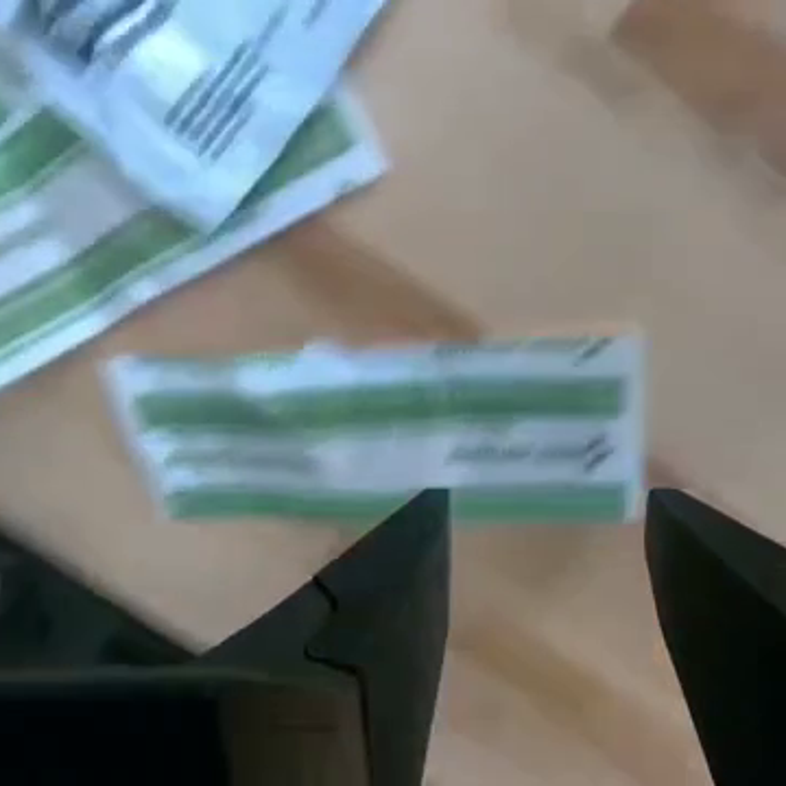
Which way is the white towelette packet at pixel (188,79) from the hand, and how far along each of the hand's axes in inches?
=> left: 2.1, up: 2.5, forward: 0.6
gripper to the green-striped bandage packet at pixel (315,433) move?? left right up down fwd back
In inches, please.
=> left: 1.6, up: 0.2, forward: 0.6
